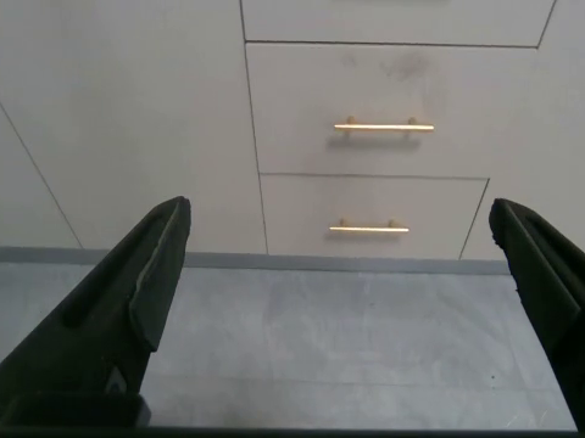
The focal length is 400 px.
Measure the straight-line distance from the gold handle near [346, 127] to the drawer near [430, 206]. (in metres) roughly 0.233 metres
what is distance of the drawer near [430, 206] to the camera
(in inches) roughly 28.3 inches
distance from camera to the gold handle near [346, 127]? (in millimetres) roughly 596 millimetres
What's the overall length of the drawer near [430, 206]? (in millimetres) roughly 387 millimetres
